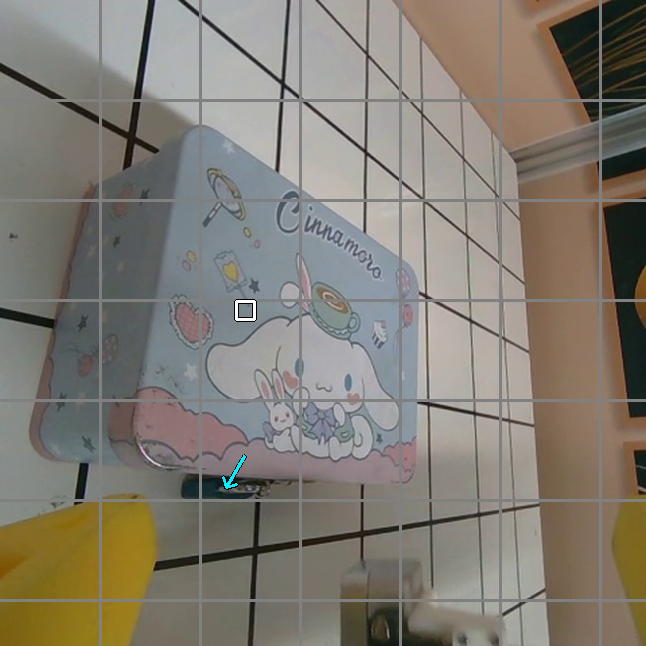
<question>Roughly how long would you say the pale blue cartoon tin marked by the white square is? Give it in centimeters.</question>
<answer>about 18.1 cm</answer>
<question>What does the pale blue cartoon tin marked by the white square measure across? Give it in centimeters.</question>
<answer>about 12.7 cm</answer>
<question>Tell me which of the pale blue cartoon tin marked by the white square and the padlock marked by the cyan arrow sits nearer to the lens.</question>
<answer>the pale blue cartoon tin</answer>
